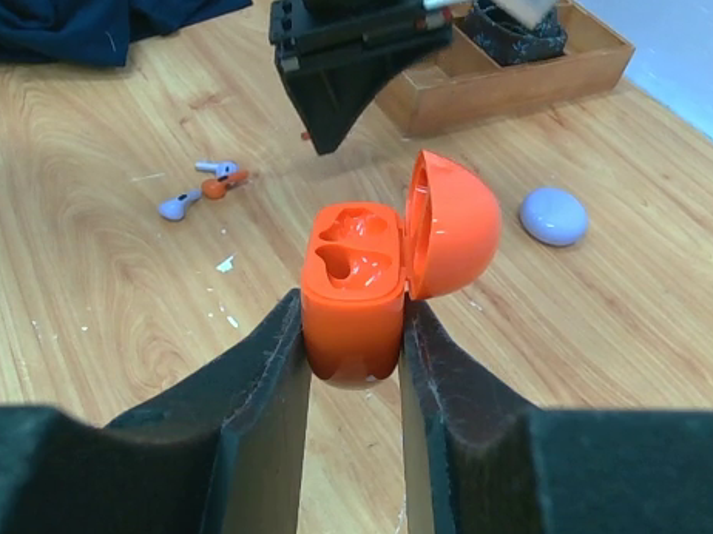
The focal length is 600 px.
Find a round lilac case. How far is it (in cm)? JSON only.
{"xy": [556, 216], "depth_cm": 43.1}
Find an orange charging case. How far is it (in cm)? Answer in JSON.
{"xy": [354, 283], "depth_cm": 11.8}
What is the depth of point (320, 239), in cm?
13.1
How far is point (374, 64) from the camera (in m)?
0.346
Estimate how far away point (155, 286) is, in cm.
35.2
